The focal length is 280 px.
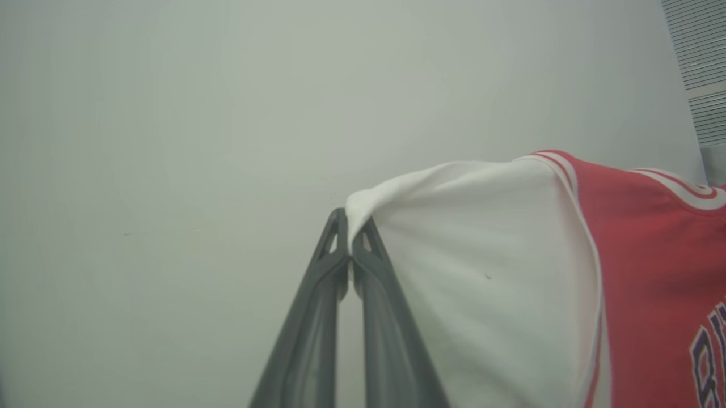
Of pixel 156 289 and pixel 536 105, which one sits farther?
pixel 536 105

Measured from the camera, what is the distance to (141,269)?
48.9 centimetres

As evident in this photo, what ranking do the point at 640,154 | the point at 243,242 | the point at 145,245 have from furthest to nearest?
1. the point at 640,154
2. the point at 243,242
3. the point at 145,245

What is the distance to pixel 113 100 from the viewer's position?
0.544 metres

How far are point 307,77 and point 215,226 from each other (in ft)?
1.262

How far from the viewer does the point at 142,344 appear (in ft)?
1.616

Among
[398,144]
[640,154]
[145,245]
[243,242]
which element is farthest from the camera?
[640,154]

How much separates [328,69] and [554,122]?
0.625 m

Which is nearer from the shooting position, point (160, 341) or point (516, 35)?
point (160, 341)

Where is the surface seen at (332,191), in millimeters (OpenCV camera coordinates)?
(-65, -8, 626)

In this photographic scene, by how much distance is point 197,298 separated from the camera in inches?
21.51

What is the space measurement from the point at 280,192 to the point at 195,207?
0.567 ft

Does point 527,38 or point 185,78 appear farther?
point 527,38

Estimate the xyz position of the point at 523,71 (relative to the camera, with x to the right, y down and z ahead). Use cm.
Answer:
(43.6, -33.3, 73.0)

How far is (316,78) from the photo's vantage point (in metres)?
0.638

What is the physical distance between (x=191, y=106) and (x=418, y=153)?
516mm

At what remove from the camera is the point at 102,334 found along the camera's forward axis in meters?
0.486

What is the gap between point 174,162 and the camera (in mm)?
564

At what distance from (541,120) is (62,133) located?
1.037m

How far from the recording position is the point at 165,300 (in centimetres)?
52.5

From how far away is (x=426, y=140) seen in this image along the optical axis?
68.1 centimetres

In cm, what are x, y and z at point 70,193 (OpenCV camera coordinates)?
(-48.2, -0.3, 43.6)

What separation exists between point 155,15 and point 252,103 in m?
0.249
